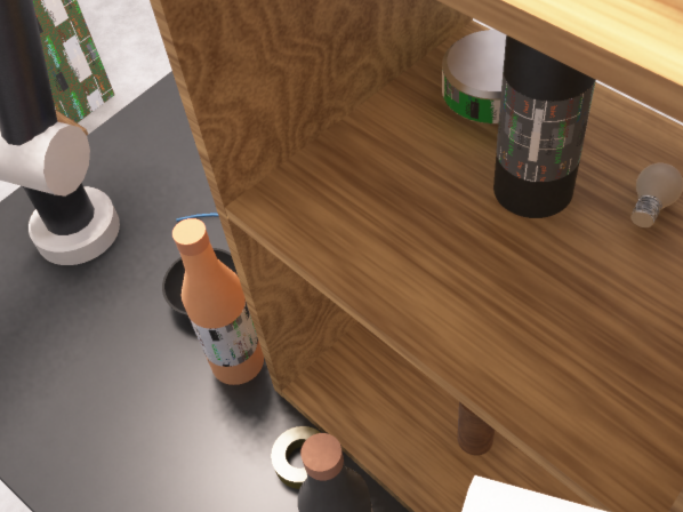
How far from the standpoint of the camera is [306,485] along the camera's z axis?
65.4 cm

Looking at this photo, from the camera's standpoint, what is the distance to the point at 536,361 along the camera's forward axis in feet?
1.776

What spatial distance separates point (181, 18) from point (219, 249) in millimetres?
490

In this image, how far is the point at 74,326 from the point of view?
3.213ft

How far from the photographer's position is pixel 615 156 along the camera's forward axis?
645 mm

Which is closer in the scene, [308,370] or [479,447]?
[479,447]

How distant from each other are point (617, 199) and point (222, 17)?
1.035ft

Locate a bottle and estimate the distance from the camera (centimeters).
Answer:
(332,493), 63.0 centimeters

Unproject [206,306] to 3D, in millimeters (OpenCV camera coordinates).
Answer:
(-130, 49, 797)

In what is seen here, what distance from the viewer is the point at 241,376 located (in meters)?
0.900

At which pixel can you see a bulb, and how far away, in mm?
(656, 192), 586 mm

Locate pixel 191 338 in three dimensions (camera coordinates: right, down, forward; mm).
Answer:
(-173, 95, 953)

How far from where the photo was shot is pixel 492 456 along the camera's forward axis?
82.0cm

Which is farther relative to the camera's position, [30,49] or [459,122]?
[30,49]

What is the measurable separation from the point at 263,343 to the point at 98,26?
2172mm

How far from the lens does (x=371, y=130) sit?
68.6 centimetres

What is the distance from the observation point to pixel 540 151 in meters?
0.559

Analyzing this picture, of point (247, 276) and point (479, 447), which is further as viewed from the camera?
point (479, 447)
